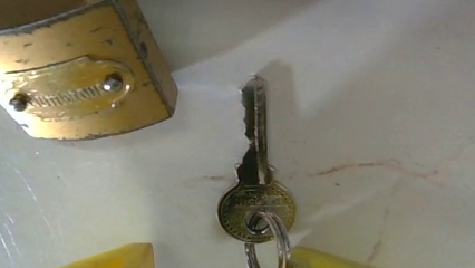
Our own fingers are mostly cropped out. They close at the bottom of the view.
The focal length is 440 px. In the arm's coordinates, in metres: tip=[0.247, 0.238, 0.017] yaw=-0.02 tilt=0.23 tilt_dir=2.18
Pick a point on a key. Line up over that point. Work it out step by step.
Key: pixel (252, 159)
Going straight down, the gripper lands at: (220, 264)
Offset right in the image ~ 0.005 m
Offset up in the image ~ 0.025 m
Image right, in the arm's axes = (cos(yaw), sin(yaw)) = (cos(-0.02), sin(-0.02)) = (1.000, -0.020)
Image up, in the arm's axes = (-sin(yaw), cos(yaw)) = (0.020, 1.000)
Move = offset right * image right + offset up * image up = 0.005 * (1.000, -0.020) + 0.025 * (0.020, 1.000) = (0.005, 0.025) m
Target = tip + move = (0.247, 0.238) + (0.005, 0.025) = (0.252, 0.263) m
Length of the move = sqrt(0.005**2 + 0.025**2) = 0.025 m
Already lined up (within 0.02 m)? 0.025 >= 0.02, so no
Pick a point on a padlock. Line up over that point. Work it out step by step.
Padlock: pixel (71, 69)
Going straight down, the gripper lands at: (220, 264)
Offset right in the image ~ -0.021 m
Offset up in the image ~ 0.046 m
Image right, in the arm's axes = (cos(yaw), sin(yaw)) = (cos(-0.02), sin(-0.02)) = (1.000, -0.020)
Image up, in the arm's axes = (-sin(yaw), cos(yaw)) = (0.020, 1.000)
Move = offset right * image right + offset up * image up = -0.021 * (1.000, -0.020) + 0.046 * (0.020, 1.000) = (-0.020, 0.046) m
Target = tip + move = (0.247, 0.238) + (-0.020, 0.046) = (0.227, 0.284) m
Length of the move = sqrt((-0.020)**2 + 0.046**2) = 0.050 m
Already lined up (within 0.02 m)? 0.050 >= 0.02, so no
